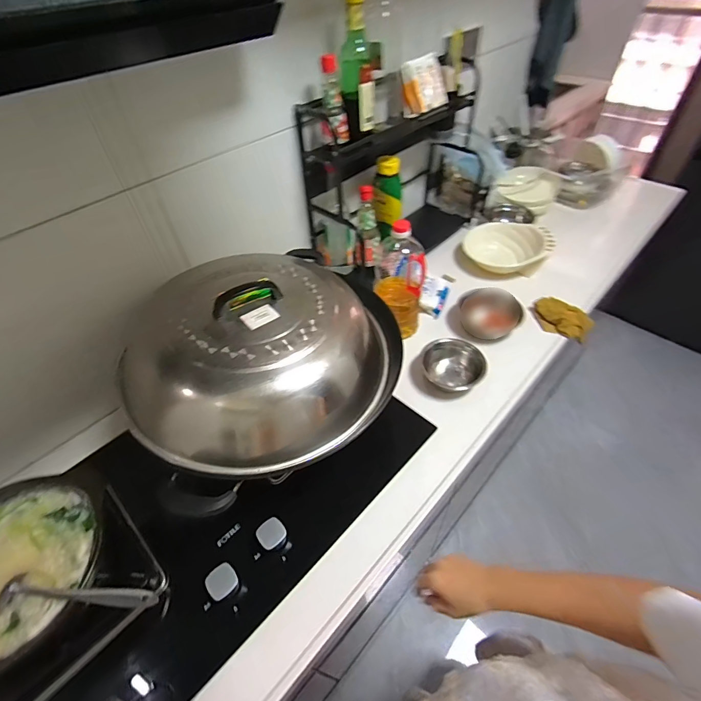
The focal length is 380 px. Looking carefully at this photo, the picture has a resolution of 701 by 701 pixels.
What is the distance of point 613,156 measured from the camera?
1.166 metres

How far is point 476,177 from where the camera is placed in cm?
107.5

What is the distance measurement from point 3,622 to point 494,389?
919 millimetres

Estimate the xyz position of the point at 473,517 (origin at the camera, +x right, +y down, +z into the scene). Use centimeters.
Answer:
(42.5, 57.7, 132.4)

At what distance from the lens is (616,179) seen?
4.382ft

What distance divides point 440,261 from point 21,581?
1.156 meters

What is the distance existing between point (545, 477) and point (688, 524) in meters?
0.492

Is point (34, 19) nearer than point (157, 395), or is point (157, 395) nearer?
point (157, 395)

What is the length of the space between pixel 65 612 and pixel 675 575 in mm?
1751

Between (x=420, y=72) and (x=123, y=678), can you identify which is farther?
(x=123, y=678)

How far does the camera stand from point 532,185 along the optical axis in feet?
4.112

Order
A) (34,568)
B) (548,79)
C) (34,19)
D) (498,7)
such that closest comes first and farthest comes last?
1. (34,568)
2. (34,19)
3. (498,7)
4. (548,79)

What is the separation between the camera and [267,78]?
71.2 cm

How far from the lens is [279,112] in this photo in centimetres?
75.9

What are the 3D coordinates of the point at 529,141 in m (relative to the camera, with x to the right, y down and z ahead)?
(0.629, -0.733, 1.348)

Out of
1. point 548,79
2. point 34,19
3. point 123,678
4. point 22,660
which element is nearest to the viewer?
point 22,660

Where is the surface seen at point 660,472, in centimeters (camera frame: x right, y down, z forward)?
(124.3, 48.7, 153.5)

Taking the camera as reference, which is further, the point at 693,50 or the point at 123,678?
the point at 693,50

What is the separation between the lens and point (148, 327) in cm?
58.0

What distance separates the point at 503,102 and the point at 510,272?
665 mm

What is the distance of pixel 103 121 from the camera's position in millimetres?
555

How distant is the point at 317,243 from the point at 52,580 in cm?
79.0

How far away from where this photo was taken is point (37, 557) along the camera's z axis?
0.494 metres
